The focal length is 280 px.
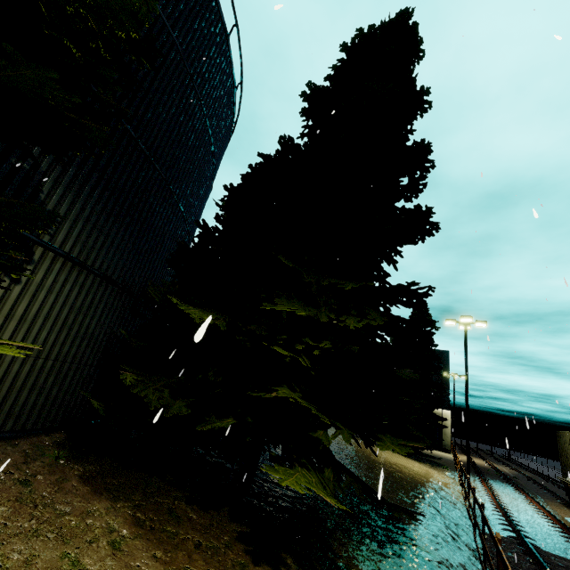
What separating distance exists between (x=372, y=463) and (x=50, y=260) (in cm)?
1449

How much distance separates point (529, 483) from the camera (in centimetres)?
2442

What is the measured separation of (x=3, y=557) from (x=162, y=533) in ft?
5.58

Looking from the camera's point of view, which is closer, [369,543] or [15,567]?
[15,567]

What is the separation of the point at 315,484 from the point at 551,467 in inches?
3535

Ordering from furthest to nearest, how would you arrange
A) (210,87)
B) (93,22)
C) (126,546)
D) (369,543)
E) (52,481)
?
(210,87) → (369,543) → (52,481) → (126,546) → (93,22)

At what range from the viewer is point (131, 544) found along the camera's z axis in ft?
11.4

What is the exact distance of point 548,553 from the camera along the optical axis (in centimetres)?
847

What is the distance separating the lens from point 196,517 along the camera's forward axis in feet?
14.6

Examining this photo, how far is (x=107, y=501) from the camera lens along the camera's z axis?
407cm

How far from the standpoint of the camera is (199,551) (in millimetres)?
3773

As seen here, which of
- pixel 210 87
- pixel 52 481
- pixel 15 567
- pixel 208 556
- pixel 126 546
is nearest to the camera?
pixel 15 567

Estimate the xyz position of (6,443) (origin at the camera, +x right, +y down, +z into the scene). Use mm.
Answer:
(-4395, 2496, 4500)

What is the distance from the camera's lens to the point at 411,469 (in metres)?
15.3

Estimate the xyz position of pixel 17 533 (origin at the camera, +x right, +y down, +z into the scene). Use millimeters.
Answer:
(-2850, 2651, 3035)

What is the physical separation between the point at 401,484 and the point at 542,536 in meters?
4.92

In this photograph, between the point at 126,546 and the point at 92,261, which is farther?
the point at 92,261

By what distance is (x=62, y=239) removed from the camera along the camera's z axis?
5.17m

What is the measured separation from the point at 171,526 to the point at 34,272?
453 cm

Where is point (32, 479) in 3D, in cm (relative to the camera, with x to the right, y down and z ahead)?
(-348, 268, 393)

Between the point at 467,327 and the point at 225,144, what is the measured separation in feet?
62.4

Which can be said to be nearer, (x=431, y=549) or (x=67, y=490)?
(x=67, y=490)

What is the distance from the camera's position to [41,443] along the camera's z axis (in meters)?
4.89
